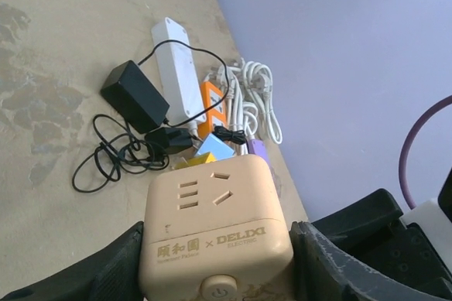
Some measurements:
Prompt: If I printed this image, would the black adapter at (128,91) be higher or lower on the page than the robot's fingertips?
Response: Higher

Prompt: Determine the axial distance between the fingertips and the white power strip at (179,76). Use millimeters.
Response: 325 millimeters

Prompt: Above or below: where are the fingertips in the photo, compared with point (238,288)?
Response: Above

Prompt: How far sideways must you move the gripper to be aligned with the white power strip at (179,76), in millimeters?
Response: Left 85 millimeters

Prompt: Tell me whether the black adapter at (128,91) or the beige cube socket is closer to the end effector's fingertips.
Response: The beige cube socket

